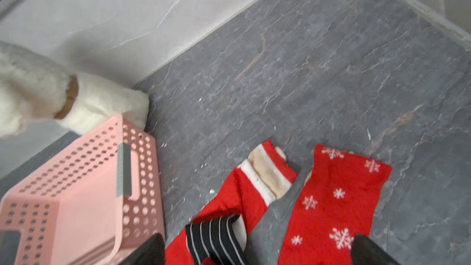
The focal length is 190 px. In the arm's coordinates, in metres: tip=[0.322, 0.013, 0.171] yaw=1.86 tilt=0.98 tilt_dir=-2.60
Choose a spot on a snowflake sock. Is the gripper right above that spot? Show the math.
Snowflake sock: at (335, 207)
Spot straight below the gripper: (306, 240)
Gap right in the image: about 0.035 m
Gap up in the image: about 0.030 m
Image right, in the arm's axes = (cos(yaw), sin(yaw)) = (cos(1.86), sin(1.86)) = (-0.285, 0.958)
Image up, in the arm's axes = (-sin(yaw), cos(yaw)) = (-0.958, -0.285)
Move = gap right * image right + gap up * image up = 0.035 * (-0.285, 0.958) + 0.030 * (-0.958, -0.285) = (-0.039, 0.025) m
Target = tip + move = (0.322, 0.013) + (-0.039, 0.025) = (0.283, 0.038) m
Distance to move = sqrt((-0.039)^2 + 0.025^2) = 0.046 m
Lined up (within 0.02 m)? 0.046 >= 0.02, so no
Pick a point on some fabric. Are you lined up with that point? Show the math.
Fabric: at (252, 188)
Spot straight below the gripper: (306, 240)
Gap right in the image: about -0.071 m
Gap up in the image: about 0.060 m
Image right, in the arm's axes = (cos(yaw), sin(yaw)) = (cos(1.86), sin(1.86)) = (-0.285, 0.958)
Image up, in the arm's axes = (-sin(yaw), cos(yaw)) = (-0.958, -0.285)
Move = gap right * image right + gap up * image up = -0.071 * (-0.285, 0.958) + 0.060 * (-0.958, -0.285) = (-0.037, -0.085) m
Target = tip + move = (0.322, 0.013) + (-0.037, -0.085) = (0.285, -0.072) m
Distance to move = sqrt((-0.037)^2 + (-0.085)^2) = 0.093 m
Lined up (within 0.02 m)? 0.093 >= 0.02, so no
